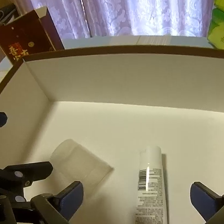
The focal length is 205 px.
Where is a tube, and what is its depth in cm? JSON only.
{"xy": [151, 193], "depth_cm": 23.4}
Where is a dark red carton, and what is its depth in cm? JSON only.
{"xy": [28, 37], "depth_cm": 30.9}
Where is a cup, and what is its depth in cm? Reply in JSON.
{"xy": [80, 163], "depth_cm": 26.0}
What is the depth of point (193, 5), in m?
1.01
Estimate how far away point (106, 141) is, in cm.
30.6
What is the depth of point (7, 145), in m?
0.28
